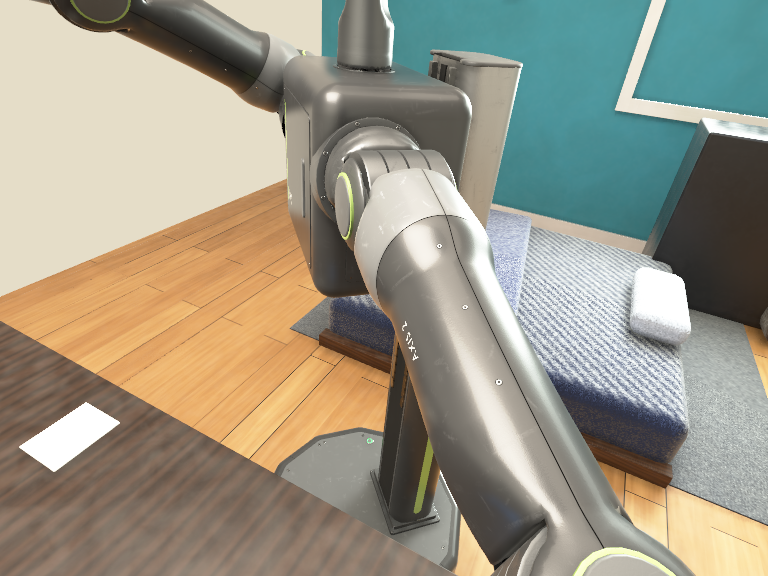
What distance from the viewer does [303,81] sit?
538 millimetres

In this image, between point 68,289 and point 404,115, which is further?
point 68,289

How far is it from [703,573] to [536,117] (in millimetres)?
2641

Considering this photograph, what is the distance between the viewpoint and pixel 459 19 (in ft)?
9.819

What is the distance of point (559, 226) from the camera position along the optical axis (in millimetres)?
3281

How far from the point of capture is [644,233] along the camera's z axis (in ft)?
10.045

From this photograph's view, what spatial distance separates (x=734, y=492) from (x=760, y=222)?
4.639ft

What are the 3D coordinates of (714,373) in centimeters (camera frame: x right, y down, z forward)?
(155.1, 40.1, 210.3)

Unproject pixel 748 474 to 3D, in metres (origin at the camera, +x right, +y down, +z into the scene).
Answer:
(1.325, 0.678, 1.630)

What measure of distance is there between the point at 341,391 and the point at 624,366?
110.9 centimetres

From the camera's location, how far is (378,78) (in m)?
0.519

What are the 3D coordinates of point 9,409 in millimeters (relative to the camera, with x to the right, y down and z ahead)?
(-582, 189, 696)

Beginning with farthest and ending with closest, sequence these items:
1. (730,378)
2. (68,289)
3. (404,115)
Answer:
1. (68,289)
2. (730,378)
3. (404,115)

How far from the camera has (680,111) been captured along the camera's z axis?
8.727 feet

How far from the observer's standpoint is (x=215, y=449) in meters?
0.666

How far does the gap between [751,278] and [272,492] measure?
2757 mm

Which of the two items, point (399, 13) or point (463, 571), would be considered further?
point (399, 13)

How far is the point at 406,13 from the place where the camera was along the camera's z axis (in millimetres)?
3126

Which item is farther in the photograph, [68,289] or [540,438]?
[68,289]

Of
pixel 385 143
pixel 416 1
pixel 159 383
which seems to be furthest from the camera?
pixel 416 1

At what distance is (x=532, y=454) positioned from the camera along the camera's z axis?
220 millimetres

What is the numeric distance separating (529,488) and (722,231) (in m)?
2.750

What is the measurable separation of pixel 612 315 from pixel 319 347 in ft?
4.377
